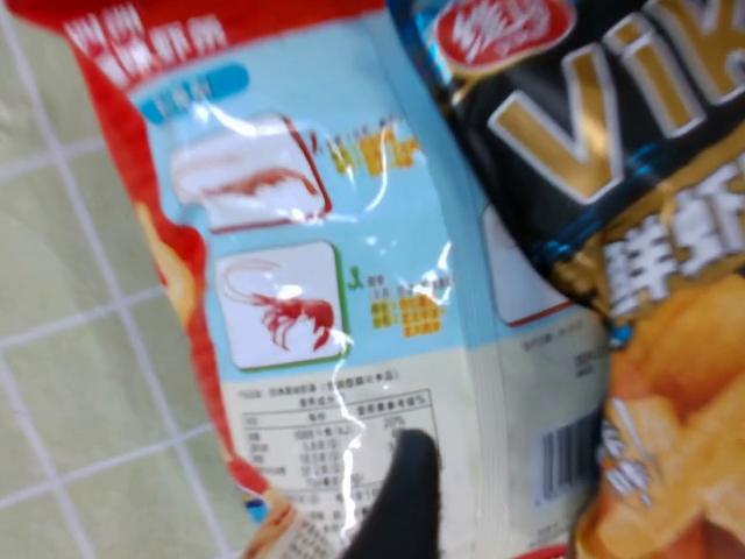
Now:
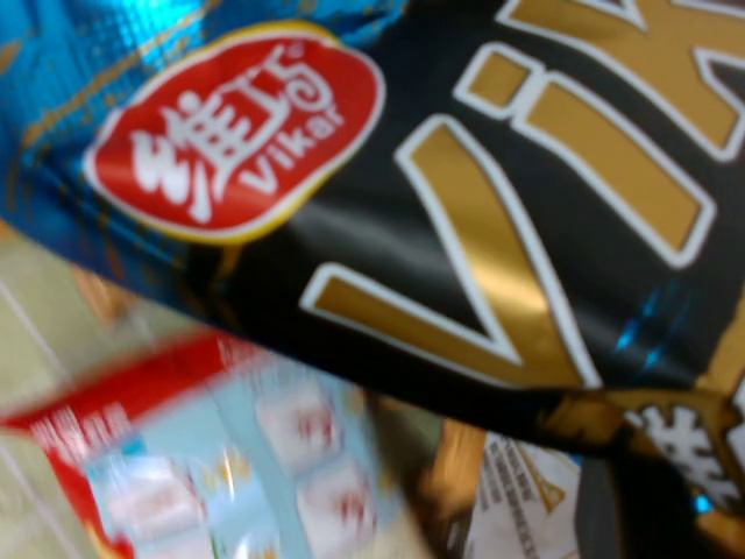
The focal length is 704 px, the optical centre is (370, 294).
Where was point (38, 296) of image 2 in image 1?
out of view
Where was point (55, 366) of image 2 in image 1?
out of view
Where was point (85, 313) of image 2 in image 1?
out of view
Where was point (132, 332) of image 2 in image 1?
out of view
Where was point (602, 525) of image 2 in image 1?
on the gripper
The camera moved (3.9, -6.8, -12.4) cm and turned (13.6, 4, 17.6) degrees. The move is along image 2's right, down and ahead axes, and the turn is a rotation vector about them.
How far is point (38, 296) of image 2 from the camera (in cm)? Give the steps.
In image 1: out of view, so can't triangulate
Depth: about 33.4 cm
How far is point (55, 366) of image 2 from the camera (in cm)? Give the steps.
In image 1: out of view, so can't triangulate
Depth: about 33.4 cm
